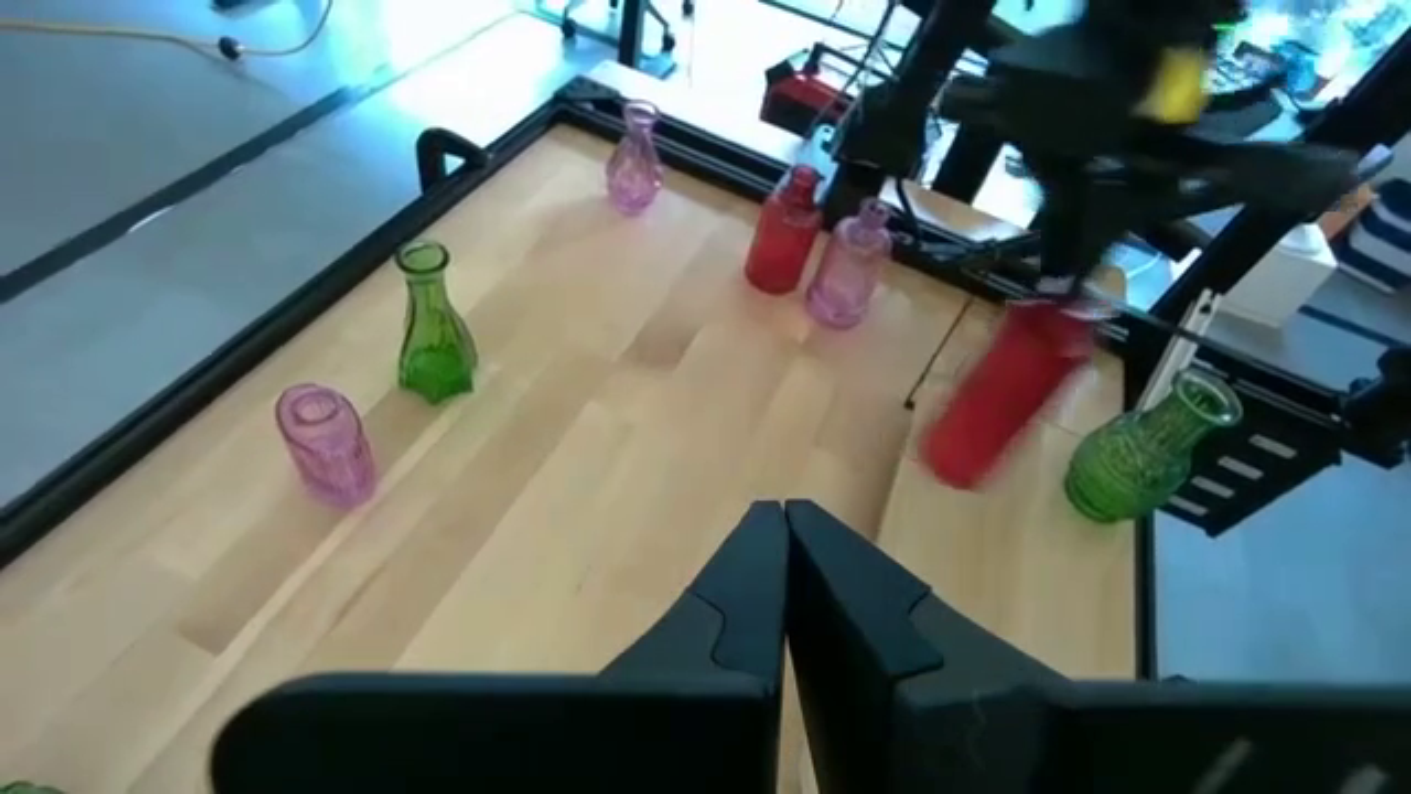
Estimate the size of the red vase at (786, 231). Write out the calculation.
Real size ≈ 12.9 cm
Endpoints: (766, 292), (808, 166)
Apparent size = sqrt((808 - 766)^2 + (292 - 166)^2) = 133 px
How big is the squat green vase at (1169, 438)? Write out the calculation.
Real size ≈ 13.7 cm
Endpoints: (1075, 503), (1233, 395)
Apparent size = sqrt((1233 - 1075)^2 + (503 - 395)^2) = 191 px
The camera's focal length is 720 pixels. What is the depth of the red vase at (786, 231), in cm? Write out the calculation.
Depth = focal length * real size / apparent size = 720 * 12.9 / 133 = 69.8 cm
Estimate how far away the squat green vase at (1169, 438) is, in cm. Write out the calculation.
Depth = focal length * real size / apparent size = 720 * 13.7 / 191 = 51.6 cm
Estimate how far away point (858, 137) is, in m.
0.722
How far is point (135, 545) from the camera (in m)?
0.460
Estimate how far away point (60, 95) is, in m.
1.976
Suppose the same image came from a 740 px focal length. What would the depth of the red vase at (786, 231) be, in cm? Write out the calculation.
Depth = focal length * real size / apparent size = 740 * 12.9 / 133 = 71.8 cm
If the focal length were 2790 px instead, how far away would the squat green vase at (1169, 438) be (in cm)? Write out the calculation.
Depth = focal length * real size / apparent size = 2790 * 13.7 / 191 = 200.1 cm
